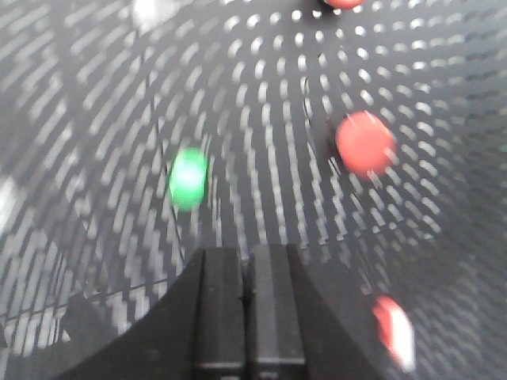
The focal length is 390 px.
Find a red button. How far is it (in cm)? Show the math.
Position in the image: (364, 142)
Endpoints: (344, 165), (384, 125)
Size in pixels = √((384 - 344)² + (165 - 125)²) = 57 px
Real size ≈ 3.7 cm
Distance from the camera = focal length × real size / size in pixels = 390 × 3.7 / 57 = 25.3 cm
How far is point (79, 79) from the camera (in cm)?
24.2
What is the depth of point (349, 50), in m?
0.265
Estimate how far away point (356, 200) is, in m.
0.286
